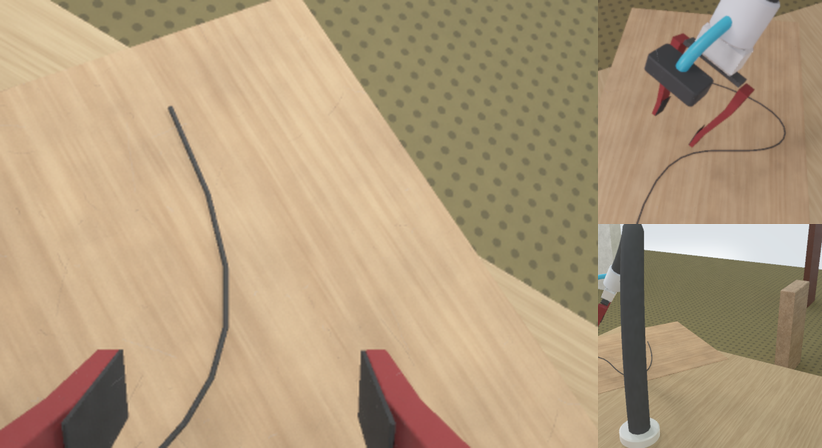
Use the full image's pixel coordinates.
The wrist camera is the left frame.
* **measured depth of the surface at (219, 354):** 217 millimetres.
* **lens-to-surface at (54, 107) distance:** 241 millimetres.
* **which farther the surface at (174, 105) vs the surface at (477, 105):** The surface at (477, 105).
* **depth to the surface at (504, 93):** 1195 millimetres.
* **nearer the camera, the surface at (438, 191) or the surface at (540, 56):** The surface at (438, 191).
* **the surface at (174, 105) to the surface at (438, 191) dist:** 878 millimetres.
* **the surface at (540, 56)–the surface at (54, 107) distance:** 1374 millimetres.
